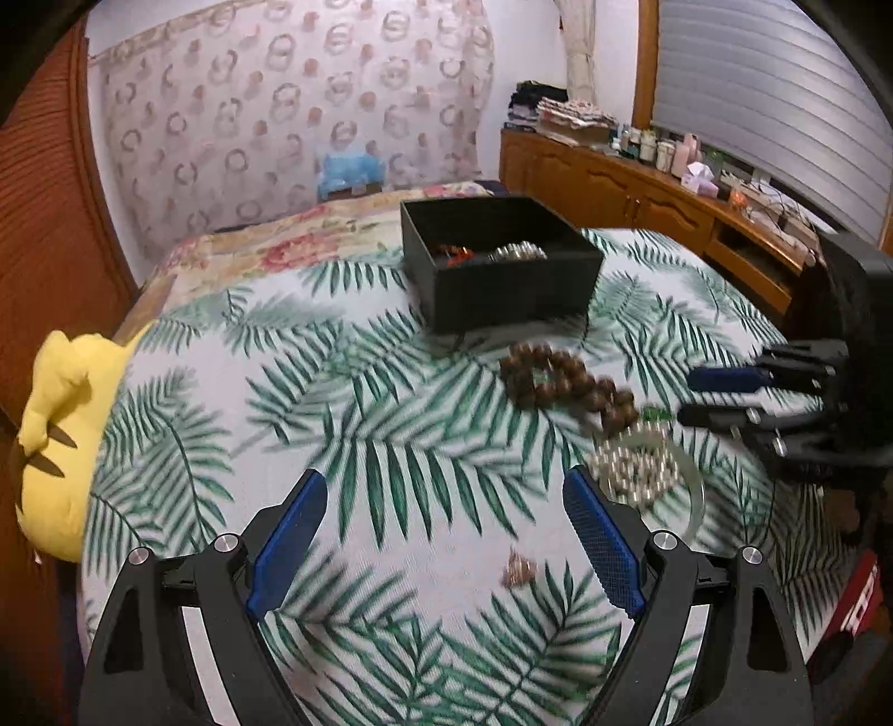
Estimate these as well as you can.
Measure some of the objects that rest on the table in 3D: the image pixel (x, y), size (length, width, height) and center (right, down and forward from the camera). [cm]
brown wooden bead bracelet: [539, 376], [8.7, 4.0, 1.7], [7.2, 1.5, 19.4] cm

